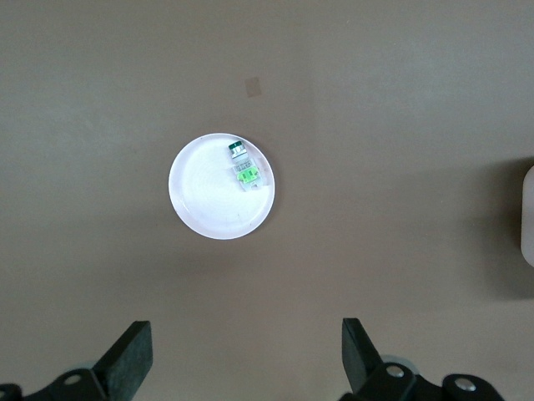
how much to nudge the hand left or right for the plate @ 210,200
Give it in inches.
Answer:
3.8 to the left
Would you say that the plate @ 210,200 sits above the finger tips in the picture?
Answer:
yes
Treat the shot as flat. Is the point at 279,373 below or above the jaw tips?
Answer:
below
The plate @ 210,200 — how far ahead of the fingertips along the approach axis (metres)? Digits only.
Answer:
0.419
